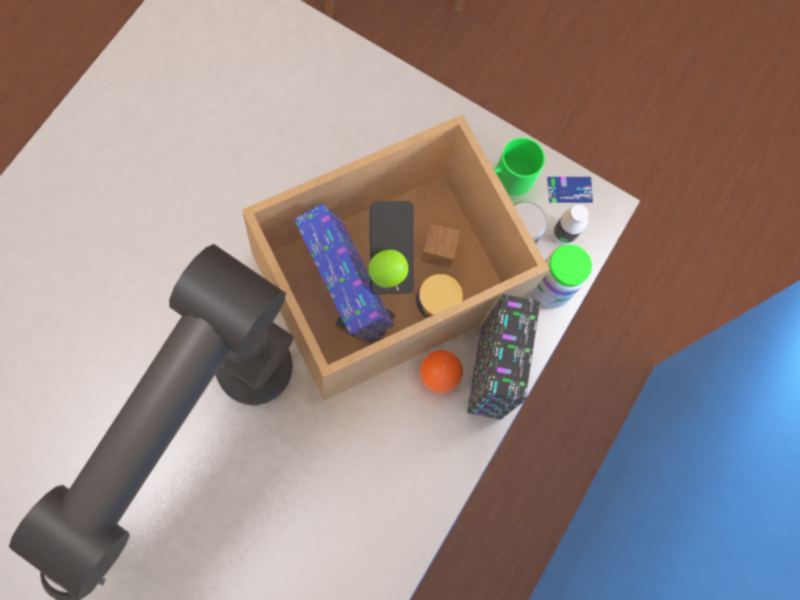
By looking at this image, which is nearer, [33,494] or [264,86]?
[33,494]

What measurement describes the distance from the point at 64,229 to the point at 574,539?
134.5 centimetres

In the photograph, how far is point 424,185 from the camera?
175.2 centimetres

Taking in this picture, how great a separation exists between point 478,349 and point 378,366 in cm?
19.9

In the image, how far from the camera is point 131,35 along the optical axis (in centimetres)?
179.1

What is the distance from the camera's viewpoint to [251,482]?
1.584m

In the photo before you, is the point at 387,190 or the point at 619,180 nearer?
the point at 387,190

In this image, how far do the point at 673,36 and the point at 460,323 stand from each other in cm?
162.0

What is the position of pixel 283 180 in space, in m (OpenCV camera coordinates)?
(-0.216, -0.222, 1.735)

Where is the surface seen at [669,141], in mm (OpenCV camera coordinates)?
(771, -454, 2674)

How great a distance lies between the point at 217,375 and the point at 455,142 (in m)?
0.571

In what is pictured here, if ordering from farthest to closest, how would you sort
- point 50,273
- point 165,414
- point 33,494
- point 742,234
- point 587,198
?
point 742,234
point 587,198
point 50,273
point 33,494
point 165,414

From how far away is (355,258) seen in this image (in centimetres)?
157.3

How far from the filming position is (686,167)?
2656 mm

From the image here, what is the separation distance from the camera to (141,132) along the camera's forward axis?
1739mm

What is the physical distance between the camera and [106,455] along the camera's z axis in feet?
3.866

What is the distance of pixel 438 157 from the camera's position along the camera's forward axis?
1653 millimetres

